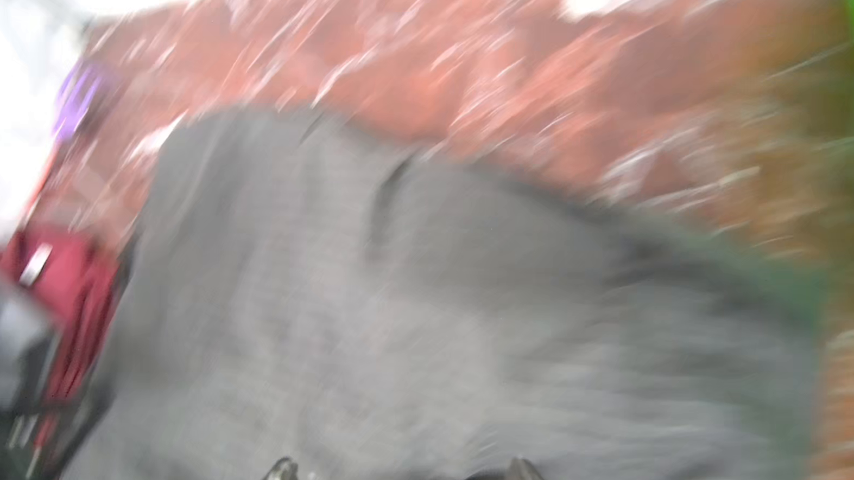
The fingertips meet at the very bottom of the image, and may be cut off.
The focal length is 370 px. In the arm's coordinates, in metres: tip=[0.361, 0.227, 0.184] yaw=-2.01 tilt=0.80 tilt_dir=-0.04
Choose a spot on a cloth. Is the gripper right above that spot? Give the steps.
Cloth: at (373, 357)
Going straight down, the gripper lands at: (486, 407)
Error right in the picture: about -0.076 m
Error up in the picture: about 0.033 m
Picture right, in the arm's axes = (cos(yaw), sin(yaw)) = (cos(-2.01), sin(-2.01)) = (-0.425, -0.905)
Picture up, in the arm's axes = (-sin(yaw), cos(yaw)) = (0.905, -0.425)
Move = error right * picture right + error up * picture up = -0.076 * (-0.425, -0.905) + 0.033 * (0.905, -0.425) = (0.062, 0.055) m
Target = tip + move = (0.361, 0.227) + (0.062, 0.055) = (0.423, 0.282) m
Length of the move = sqrt(0.062^2 + 0.055^2) = 0.083 m
Lined up (within 0.02 m)? 0.083 >= 0.02, so no
